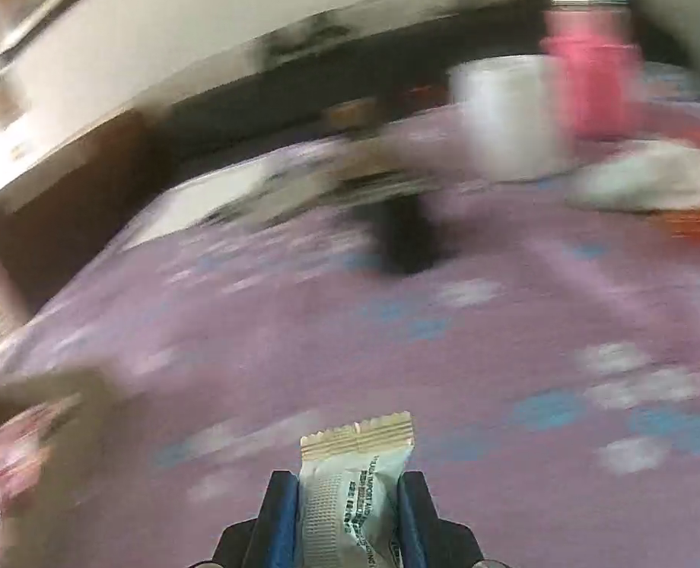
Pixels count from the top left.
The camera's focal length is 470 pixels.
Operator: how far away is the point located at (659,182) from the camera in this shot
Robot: 0.262 meters
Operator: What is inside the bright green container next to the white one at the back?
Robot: That container is pink, not green.
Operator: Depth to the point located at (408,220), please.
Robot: 0.303 meters
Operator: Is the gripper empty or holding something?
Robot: It is holding something between its jaws.
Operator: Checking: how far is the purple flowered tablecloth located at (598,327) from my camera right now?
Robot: 0.229 meters
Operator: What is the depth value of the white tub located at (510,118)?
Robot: 0.367 meters
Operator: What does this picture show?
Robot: A gripper holds a small wrapped packet above a purple patterned cloth, with several blurry objects further back.
